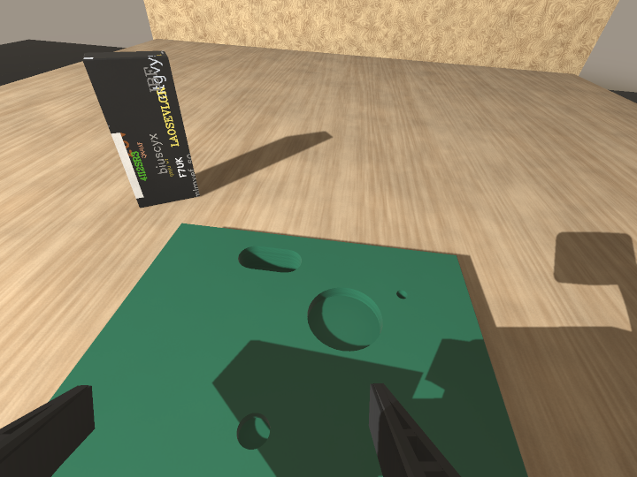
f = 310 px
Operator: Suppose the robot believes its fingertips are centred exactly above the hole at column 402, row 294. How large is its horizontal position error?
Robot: 105 mm
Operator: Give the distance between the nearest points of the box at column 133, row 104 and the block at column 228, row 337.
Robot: 60 mm
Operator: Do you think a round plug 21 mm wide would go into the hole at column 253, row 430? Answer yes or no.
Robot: No
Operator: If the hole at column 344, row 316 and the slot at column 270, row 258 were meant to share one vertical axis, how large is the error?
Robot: 60 mm
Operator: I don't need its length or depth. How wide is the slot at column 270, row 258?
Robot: 20 mm
